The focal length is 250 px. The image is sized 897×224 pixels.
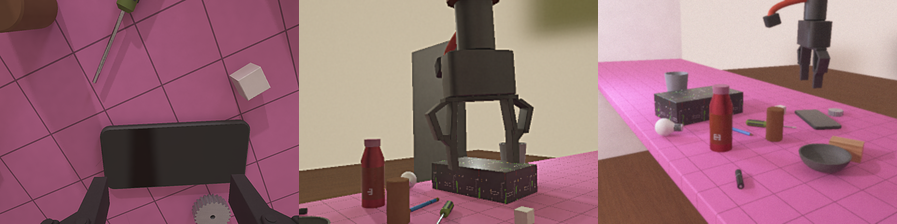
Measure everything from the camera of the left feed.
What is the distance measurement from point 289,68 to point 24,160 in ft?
0.880

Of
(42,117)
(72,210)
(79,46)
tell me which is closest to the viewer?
(79,46)

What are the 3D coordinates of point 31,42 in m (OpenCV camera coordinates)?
(-0.100, -0.059, 0.213)

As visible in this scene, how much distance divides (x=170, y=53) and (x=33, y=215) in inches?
8.94

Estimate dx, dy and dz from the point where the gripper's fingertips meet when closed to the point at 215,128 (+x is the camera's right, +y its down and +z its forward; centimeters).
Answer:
(5.1, -3.2, 8.5)

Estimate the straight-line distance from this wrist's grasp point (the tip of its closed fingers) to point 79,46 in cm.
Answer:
14.0

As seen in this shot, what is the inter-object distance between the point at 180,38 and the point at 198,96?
5.6 cm

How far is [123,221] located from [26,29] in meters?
0.219

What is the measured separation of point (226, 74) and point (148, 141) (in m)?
0.095

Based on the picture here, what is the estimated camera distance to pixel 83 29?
21.1 centimetres

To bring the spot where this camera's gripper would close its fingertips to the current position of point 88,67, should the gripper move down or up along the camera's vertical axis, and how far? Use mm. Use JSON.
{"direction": "up", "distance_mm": 87}

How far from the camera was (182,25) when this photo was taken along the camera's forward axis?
21.3 centimetres

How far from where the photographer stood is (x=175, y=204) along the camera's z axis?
278 millimetres

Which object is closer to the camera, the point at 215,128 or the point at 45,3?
the point at 45,3

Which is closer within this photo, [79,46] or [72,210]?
[79,46]

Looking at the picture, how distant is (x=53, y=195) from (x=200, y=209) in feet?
0.515

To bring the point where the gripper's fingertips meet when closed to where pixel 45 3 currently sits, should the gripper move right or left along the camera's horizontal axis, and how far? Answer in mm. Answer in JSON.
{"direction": "left", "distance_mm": 85}

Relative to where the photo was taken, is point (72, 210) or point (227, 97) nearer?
point (227, 97)

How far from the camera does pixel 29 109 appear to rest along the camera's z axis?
0.767 feet

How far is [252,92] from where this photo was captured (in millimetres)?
214

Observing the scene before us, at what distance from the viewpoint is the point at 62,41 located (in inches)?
8.42

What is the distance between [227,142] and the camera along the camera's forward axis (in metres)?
0.245

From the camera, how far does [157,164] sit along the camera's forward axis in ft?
0.821

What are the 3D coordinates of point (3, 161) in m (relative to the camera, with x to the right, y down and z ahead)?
(-0.145, 0.049, 0.251)

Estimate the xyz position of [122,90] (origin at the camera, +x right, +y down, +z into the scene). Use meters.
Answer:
(-0.025, -0.020, 0.231)

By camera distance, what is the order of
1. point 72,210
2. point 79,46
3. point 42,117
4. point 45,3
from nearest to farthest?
point 45,3 → point 79,46 → point 42,117 → point 72,210

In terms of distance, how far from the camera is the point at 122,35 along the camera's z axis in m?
0.214
